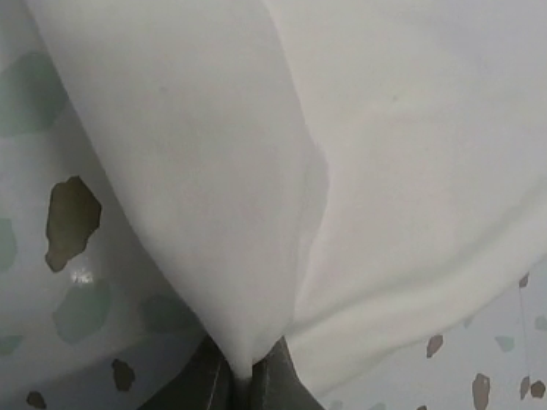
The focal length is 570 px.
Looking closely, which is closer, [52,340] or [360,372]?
[52,340]

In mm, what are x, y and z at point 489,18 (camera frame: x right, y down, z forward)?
(74, -64, 199)

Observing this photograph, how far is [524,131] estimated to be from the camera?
0.687 ft

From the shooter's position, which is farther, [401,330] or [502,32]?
[502,32]

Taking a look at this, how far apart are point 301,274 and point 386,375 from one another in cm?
6.3

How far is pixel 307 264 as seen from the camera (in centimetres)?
15.4

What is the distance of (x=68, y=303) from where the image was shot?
0.413 feet

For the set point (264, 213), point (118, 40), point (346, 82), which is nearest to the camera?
point (118, 40)

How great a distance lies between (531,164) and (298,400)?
156mm

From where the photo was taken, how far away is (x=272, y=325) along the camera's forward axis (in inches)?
5.25

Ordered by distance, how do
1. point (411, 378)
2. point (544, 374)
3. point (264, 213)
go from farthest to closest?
point (544, 374)
point (411, 378)
point (264, 213)

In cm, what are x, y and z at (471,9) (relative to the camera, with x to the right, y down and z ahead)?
(6.6, -6.5, 19.3)

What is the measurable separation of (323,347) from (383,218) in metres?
0.042

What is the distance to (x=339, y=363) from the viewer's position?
0.164 meters

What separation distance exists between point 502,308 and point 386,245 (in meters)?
0.090

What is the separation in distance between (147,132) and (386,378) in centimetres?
11.9

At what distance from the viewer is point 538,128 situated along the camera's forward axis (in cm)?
21.5

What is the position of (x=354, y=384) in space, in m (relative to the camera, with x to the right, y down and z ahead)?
(0.026, 0.058, 0.181)

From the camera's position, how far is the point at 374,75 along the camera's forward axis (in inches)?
6.70

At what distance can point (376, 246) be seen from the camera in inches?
6.60

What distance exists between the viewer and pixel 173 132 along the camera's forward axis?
0.128 m

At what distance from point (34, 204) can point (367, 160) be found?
93mm

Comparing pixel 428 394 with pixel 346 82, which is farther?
pixel 428 394
